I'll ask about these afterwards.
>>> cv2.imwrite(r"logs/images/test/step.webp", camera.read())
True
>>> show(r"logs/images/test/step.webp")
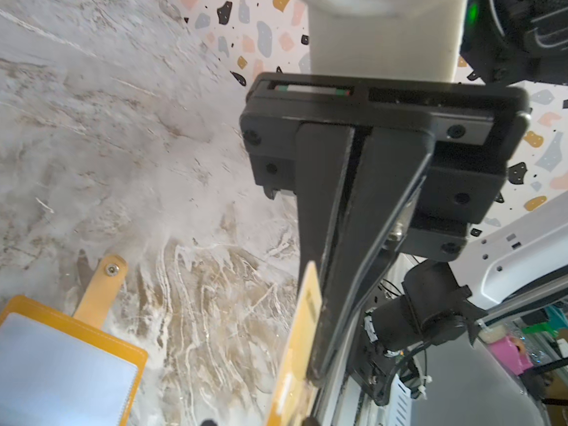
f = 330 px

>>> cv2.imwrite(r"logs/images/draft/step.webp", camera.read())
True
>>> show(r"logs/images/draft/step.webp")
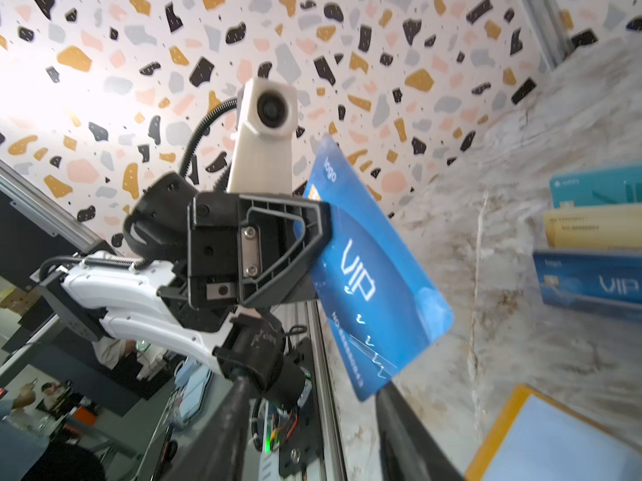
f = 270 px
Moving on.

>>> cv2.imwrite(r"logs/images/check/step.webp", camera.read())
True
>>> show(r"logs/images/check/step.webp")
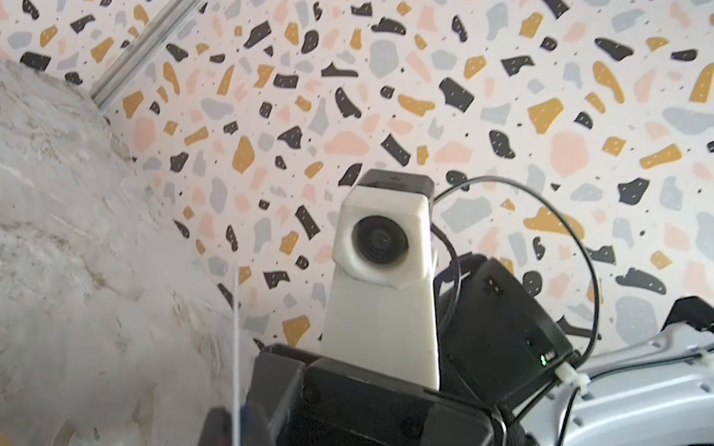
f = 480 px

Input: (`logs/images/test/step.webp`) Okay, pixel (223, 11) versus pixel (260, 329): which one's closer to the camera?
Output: Pixel (260, 329).
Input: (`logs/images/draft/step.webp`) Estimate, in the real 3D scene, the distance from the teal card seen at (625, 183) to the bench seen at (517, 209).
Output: Roughly 153 millimetres.
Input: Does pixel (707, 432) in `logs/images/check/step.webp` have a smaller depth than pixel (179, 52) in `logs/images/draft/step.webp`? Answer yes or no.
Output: Yes.
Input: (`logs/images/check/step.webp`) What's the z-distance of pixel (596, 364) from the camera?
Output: Roughly 411 millimetres.
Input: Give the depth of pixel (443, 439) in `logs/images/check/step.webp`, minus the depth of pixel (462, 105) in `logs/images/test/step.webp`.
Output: 54 millimetres.
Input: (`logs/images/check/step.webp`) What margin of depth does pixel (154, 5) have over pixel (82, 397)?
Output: Roughly 395 millimetres.
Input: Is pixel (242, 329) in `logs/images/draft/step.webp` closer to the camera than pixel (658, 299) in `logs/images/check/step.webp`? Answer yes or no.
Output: Yes.
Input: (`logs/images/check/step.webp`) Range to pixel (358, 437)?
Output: Roughly 207 millimetres.
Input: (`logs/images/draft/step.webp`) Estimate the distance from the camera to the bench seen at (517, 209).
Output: Roughly 380 millimetres.
